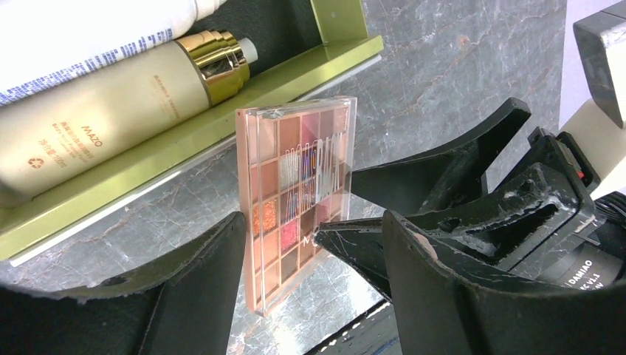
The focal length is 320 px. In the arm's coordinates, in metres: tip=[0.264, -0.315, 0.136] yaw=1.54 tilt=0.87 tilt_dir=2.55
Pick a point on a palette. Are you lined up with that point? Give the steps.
Palette: pixel (294, 136)
Spot straight below the gripper: (288, 206)
Offset right in the picture ≈ 0.002 m
Offset up in the picture ≈ 0.036 m
Picture right, in the arm's axes = (cos(yaw), sin(yaw)) = (cos(1.54), sin(1.54)) = (0.031, 1.000)
Picture up, in the arm's axes = (-sin(yaw), cos(yaw)) = (-1.000, 0.031)
Move = offset right · picture right + offset up · picture up = 0.002 · (0.031, 1.000) + 0.036 · (-1.000, 0.031) = (-0.036, 0.003) m
Goal = tip + move = (0.264, -0.315) + (-0.036, 0.003) = (0.228, -0.312) m
Length of the move = √((-0.036)² + 0.003²) = 0.036 m
Lined up (within 0.02 m)? 0.036 ≥ 0.02, so no
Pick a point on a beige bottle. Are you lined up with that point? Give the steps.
Beige bottle: pixel (79, 122)
Spot straight below the gripper: (288, 206)
Offset right in the picture ≈ -0.089 m
Offset up in the picture ≈ 0.044 m
Picture right, in the arm's axes = (cos(yaw), sin(yaw)) = (cos(1.54), sin(1.54)) = (0.031, 1.000)
Picture up, in the arm's axes = (-sin(yaw), cos(yaw)) = (-1.000, 0.031)
Move = offset right · picture right + offset up · picture up = -0.089 · (0.031, 1.000) + 0.044 · (-1.000, 0.031) = (-0.047, -0.088) m
Goal = tip + move = (0.264, -0.315) + (-0.047, -0.088) = (0.217, -0.403) m
Length of the move = √((-0.047)² + (-0.088)²) = 0.100 m
Lined up (within 0.02 m)? 0.100 ≥ 0.02, so no
